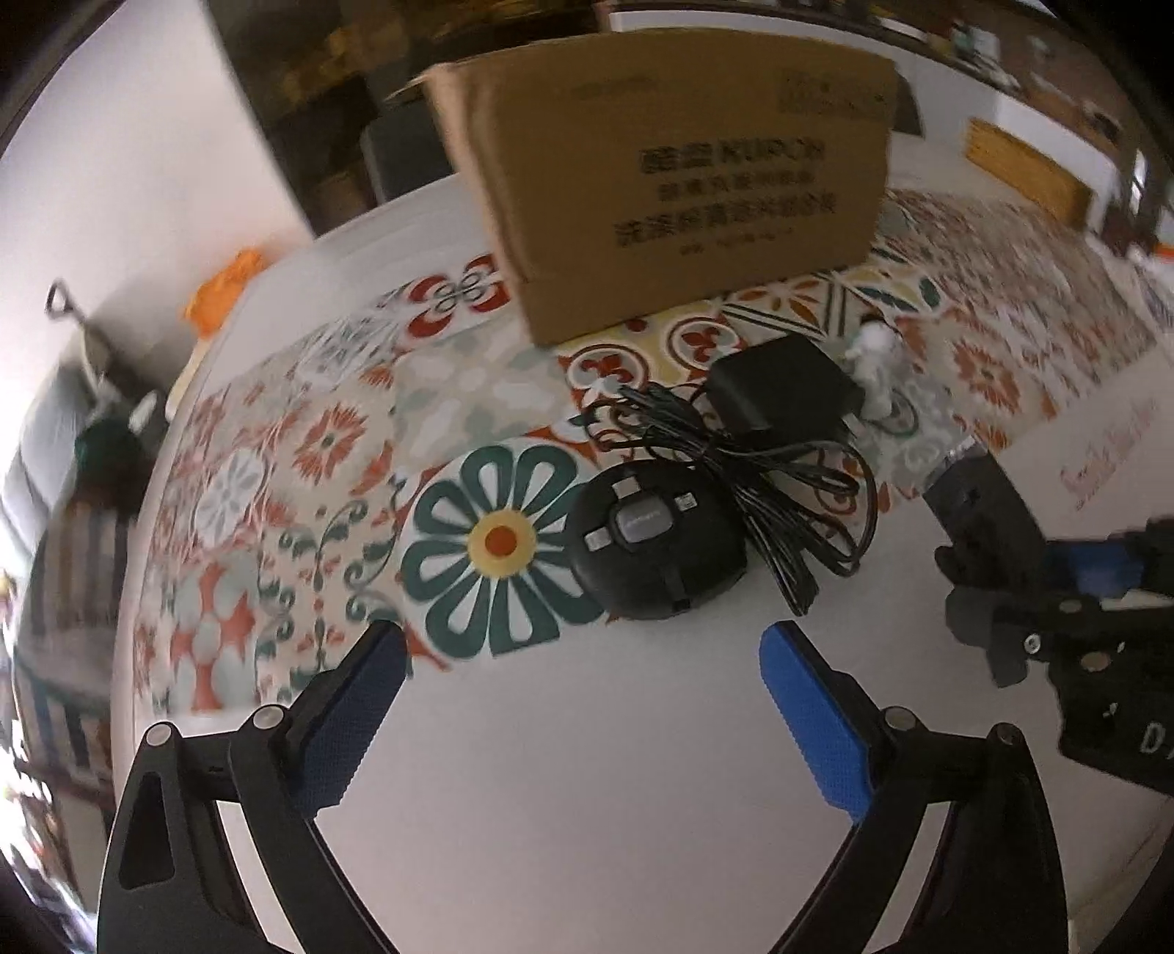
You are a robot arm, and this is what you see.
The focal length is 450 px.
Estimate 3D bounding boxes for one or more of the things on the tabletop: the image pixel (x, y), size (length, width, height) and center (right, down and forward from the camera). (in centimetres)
1. black coiled cable: [656, 420]; [11.9, 7.5, 2.7]; [6.0, -1.2, 16.2] cm

